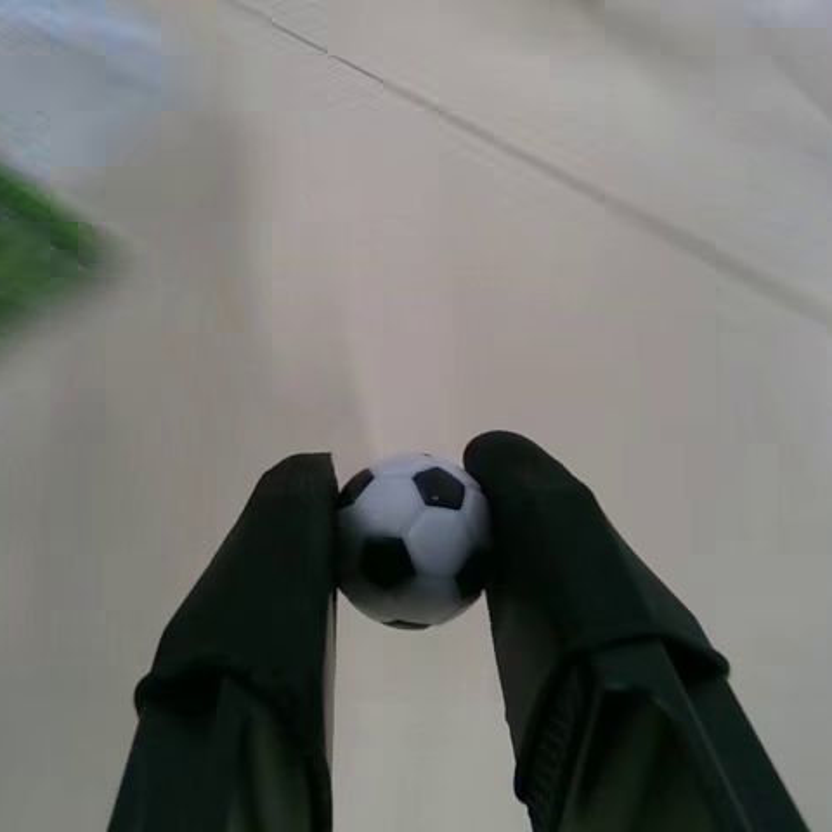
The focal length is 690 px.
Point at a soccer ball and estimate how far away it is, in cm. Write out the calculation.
Location: (413, 539)
Edge pixels: (412, 455), (418, 628)
Size in pixels = sqrt((418 - 412)^2 + (628 - 455)^2) = 173 px
True size ≈ 2.1 cm
Depth = focal length * true size / size in pixels = 690 * 2.1 / 173 = 8.4 cm
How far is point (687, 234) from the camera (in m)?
0.264
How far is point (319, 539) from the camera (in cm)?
7.3
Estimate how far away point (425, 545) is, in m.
0.079
